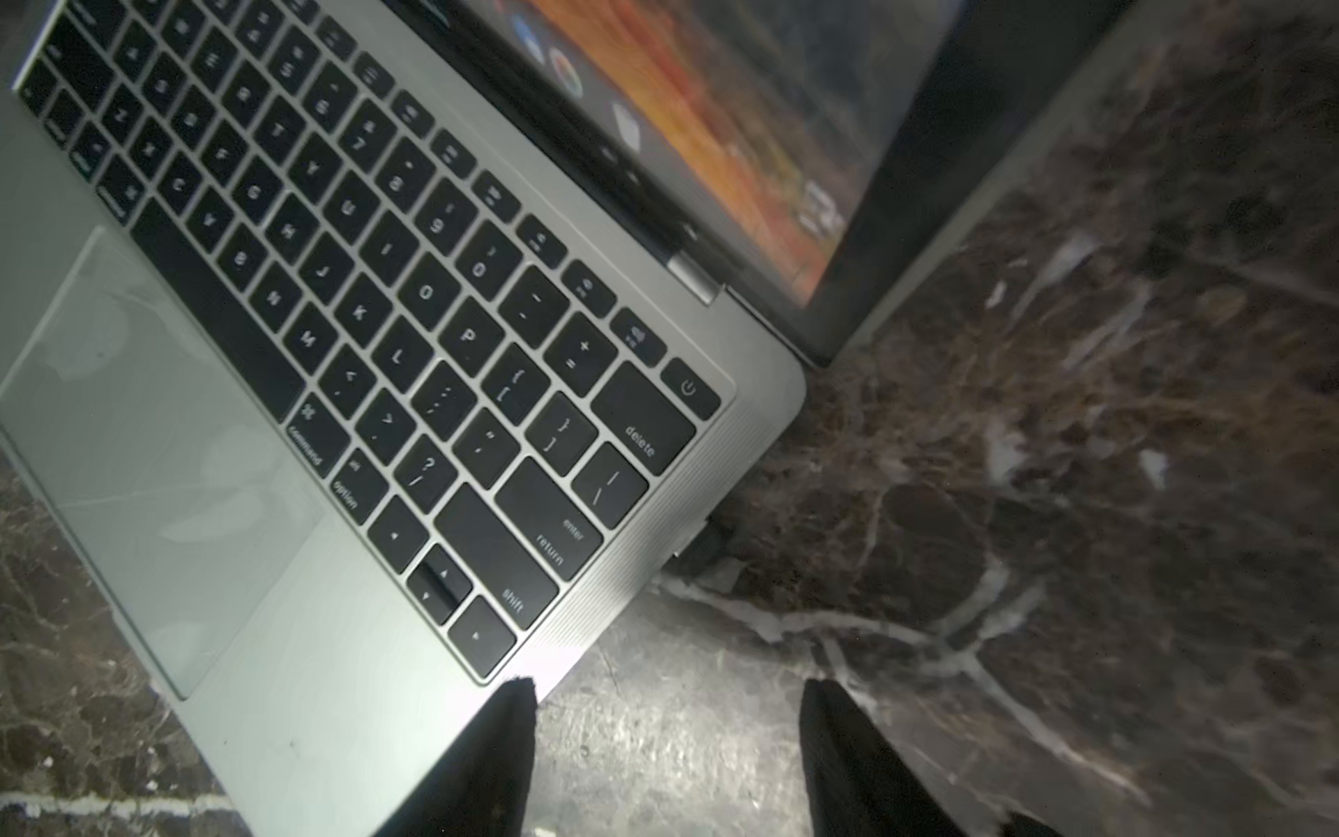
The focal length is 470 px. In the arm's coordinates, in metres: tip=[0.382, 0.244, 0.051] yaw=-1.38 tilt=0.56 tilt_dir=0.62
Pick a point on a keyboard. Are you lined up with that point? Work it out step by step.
Keyboard: pixel (439, 356)
Going straight down, the gripper lands at: (697, 635)
Offset right in the image: about -0.076 m
Offset up in the image: about 0.074 m
Image right, in the arm's axes = (cos(yaw), sin(yaw)) = (cos(-1.38), sin(-1.38)) = (0.190, -0.982)
Image up, in the arm's axes = (-sin(yaw), cos(yaw)) = (0.982, 0.190)
Move = offset right * image right + offset up * image up = -0.076 * (0.190, -0.982) + 0.074 * (0.982, 0.190) = (0.058, 0.089) m
Target = tip + move = (0.382, 0.244) + (0.058, 0.089) = (0.440, 0.333) m
Distance to move = sqrt(0.058^2 + 0.089^2) = 0.106 m
Lined up (within 0.02 m)? 0.106 >= 0.02, so no
